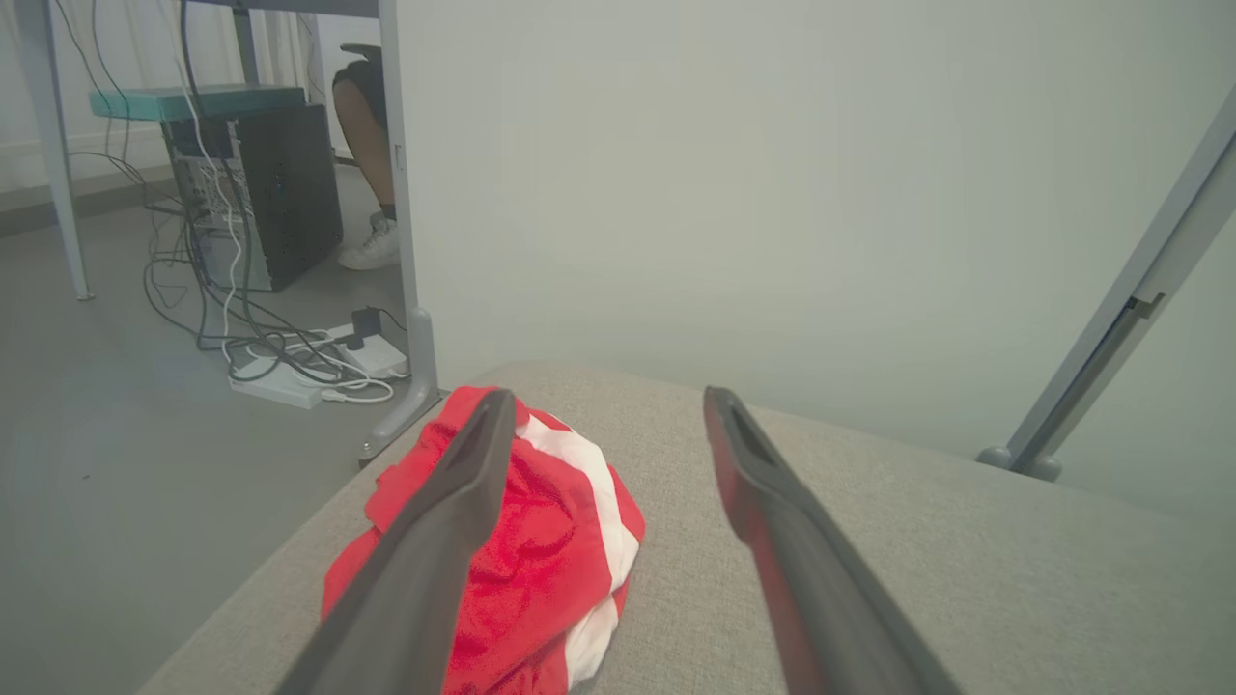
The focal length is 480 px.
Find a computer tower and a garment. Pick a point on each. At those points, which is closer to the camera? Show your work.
Computer tower: at (272, 143), depth ≈ 127.3 cm
Garment: at (543, 601), depth ≈ 23.2 cm
Comparison: 23.2 < 127.3
Closer: garment
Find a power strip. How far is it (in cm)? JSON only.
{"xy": [379, 358], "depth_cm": 113.4}
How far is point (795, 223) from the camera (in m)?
0.623
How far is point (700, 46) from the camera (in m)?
0.554
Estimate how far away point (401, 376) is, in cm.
110.6
